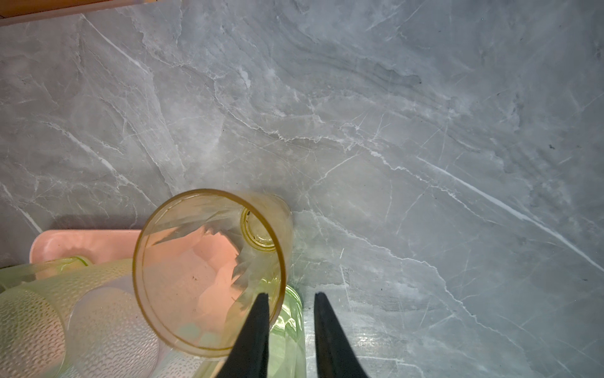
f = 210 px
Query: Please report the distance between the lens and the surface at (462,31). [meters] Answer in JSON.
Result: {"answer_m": 0.224}
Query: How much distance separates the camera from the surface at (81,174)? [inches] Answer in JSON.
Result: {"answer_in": 10.7}
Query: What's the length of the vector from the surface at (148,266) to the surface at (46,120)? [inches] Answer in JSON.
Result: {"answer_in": 12.5}
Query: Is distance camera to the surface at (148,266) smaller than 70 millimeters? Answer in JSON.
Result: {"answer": false}
